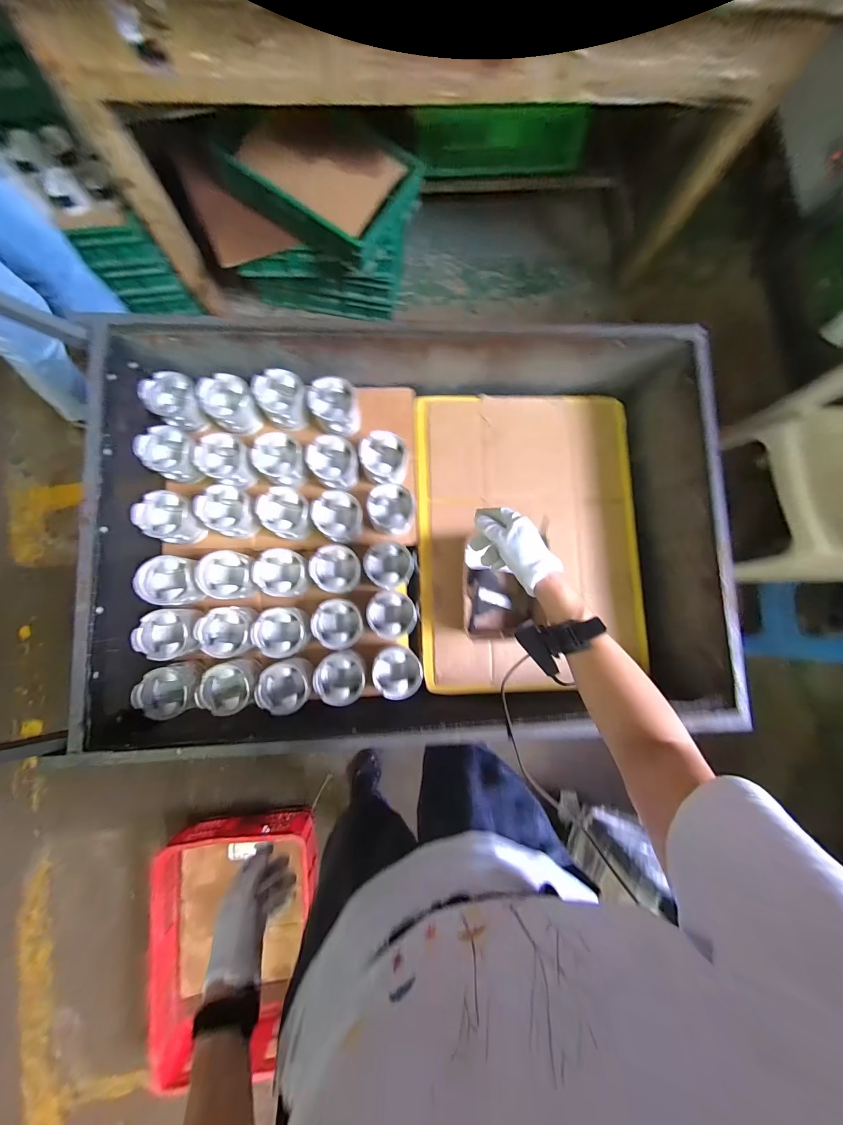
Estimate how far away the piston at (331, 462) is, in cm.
72.6
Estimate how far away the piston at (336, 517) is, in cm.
72.1
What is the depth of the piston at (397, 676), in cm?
70.6
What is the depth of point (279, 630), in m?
0.656
